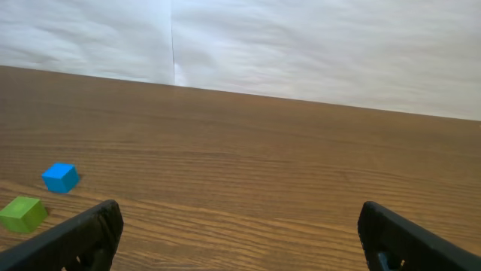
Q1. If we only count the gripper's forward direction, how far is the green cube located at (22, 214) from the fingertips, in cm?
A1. 10.8 cm.

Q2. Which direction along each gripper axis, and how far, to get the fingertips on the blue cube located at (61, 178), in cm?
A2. 22.6 cm to the left, then 11.6 cm down, then 16.8 cm forward.

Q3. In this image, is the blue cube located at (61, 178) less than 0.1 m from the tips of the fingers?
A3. No.

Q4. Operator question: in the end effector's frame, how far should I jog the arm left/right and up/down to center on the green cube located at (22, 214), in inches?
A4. 9.0 in to the left, then 4.6 in down.

